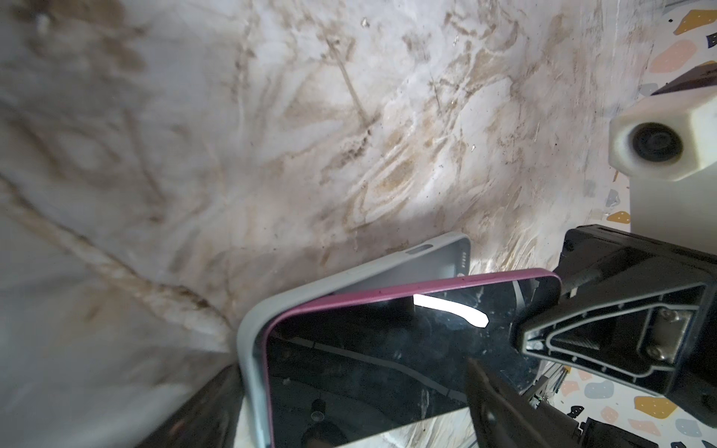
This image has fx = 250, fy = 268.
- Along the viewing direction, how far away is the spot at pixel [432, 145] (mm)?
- around 140 millimetres
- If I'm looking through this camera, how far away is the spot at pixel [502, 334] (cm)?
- around 13.2 centimetres
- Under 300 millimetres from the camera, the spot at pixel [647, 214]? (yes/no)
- yes
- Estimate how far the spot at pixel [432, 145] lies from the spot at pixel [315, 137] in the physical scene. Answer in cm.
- around 7.4 centimetres
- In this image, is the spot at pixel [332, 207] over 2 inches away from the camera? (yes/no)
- yes
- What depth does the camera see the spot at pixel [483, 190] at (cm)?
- around 18.8 centimetres
